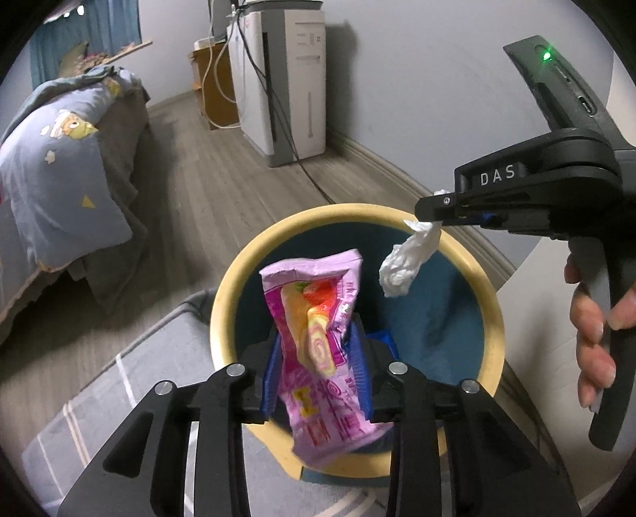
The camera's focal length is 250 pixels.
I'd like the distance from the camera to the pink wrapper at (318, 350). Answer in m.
0.111 m.

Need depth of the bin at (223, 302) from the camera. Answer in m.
0.192 m.

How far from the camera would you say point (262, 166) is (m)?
0.832 m.

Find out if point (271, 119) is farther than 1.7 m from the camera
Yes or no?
No.

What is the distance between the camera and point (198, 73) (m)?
0.888 m.

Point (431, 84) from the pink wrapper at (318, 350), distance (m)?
0.618 m.

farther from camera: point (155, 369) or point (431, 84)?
Point (431, 84).

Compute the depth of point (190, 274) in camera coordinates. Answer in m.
0.537 m.

